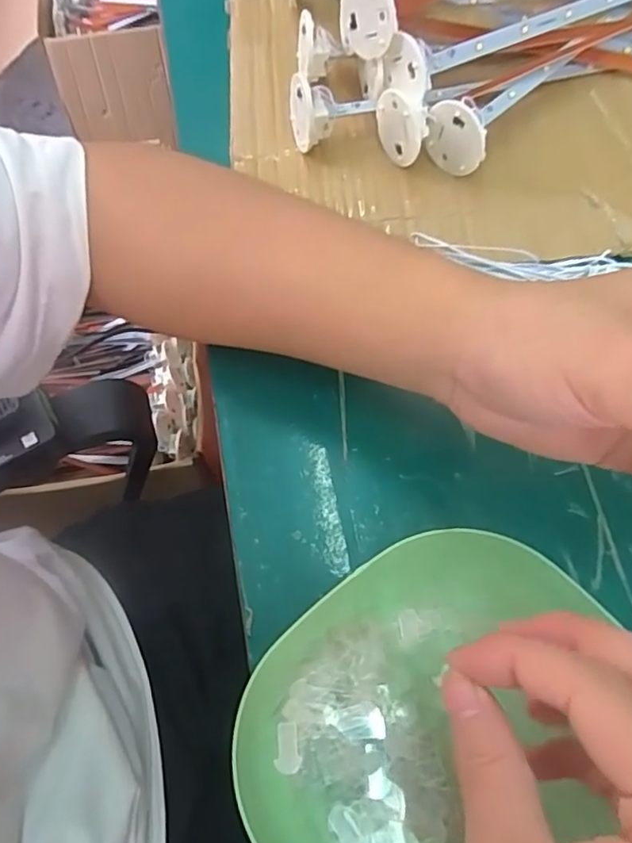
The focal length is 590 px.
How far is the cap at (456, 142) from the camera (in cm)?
32.2
